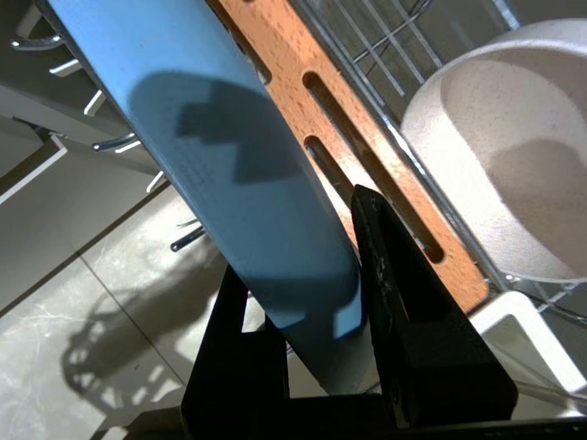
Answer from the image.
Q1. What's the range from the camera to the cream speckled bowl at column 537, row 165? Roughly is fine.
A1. 7 inches

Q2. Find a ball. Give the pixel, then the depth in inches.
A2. I can't tell, because I don't see any ball.

